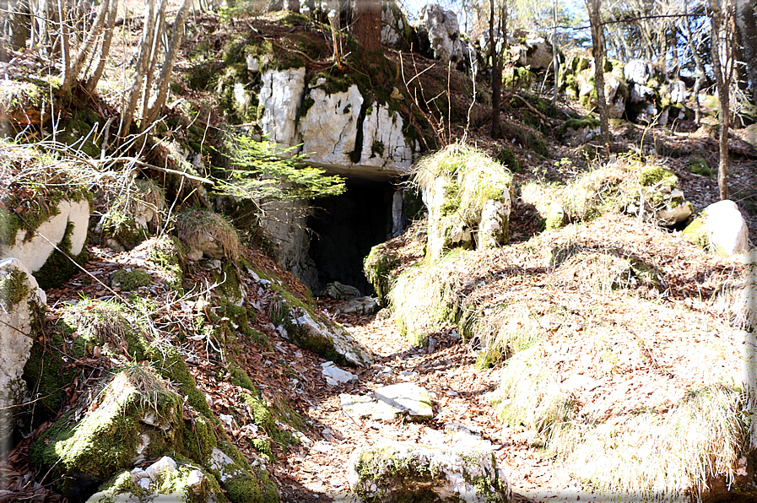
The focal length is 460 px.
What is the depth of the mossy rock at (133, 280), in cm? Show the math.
Endpoints: (111, 280), (151, 280)
Actual span ≈ 32.5 cm
Apparent span = 151 - 111 = 40 px
Distance from the camera = focal length * actual span / apparent span = 460 * 32.5 / 40 = 373.8 cm
